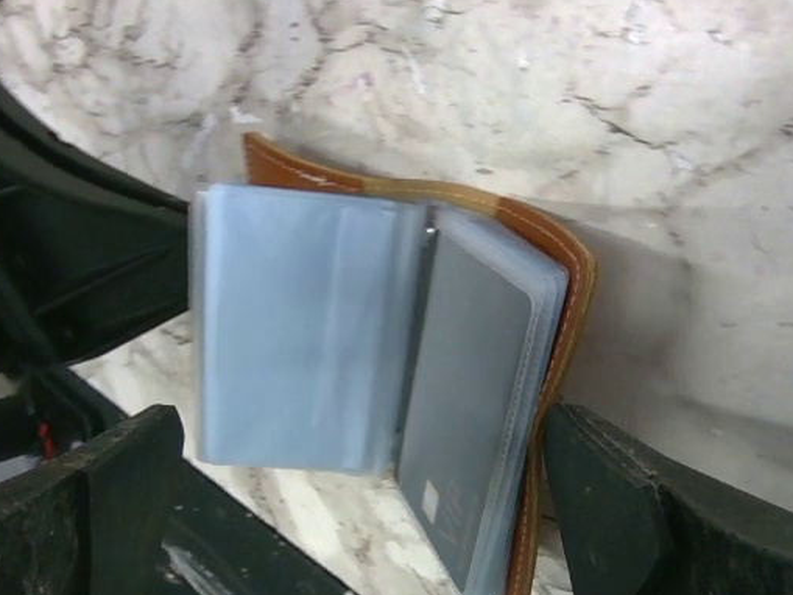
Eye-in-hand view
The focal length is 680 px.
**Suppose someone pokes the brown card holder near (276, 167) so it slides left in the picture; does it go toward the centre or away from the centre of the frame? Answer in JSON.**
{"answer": "away from the centre"}

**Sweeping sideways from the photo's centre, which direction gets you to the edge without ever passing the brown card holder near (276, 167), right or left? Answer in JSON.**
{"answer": "right"}

